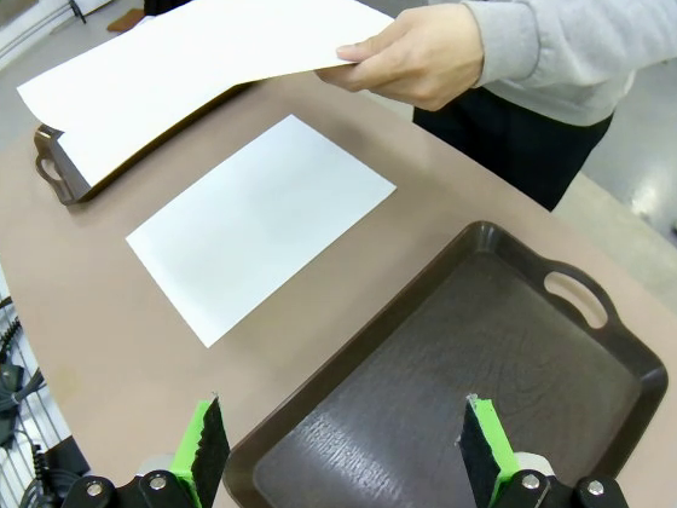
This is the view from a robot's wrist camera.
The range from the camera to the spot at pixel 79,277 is 51.1 cm.
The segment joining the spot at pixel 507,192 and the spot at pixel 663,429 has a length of 30.7 cm.
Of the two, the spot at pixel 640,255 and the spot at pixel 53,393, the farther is the spot at pixel 640,255.
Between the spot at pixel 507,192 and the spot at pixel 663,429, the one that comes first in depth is the spot at pixel 663,429.
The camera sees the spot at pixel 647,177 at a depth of 140.1 cm.
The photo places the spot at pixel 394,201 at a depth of 47.4 cm.
